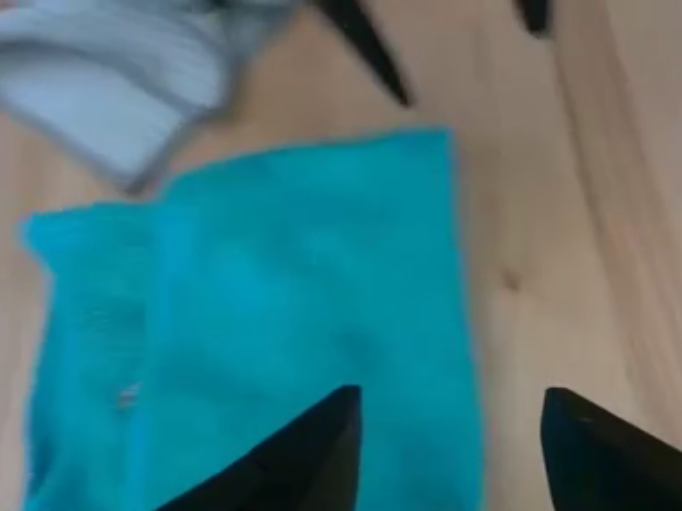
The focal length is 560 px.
Relative to the hand, does the teal cloth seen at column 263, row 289 fall on the left or right?
Left.

Tell me the along-axis distance from the gripper's tips to the teal cloth. Roughly is fine.
10 cm.

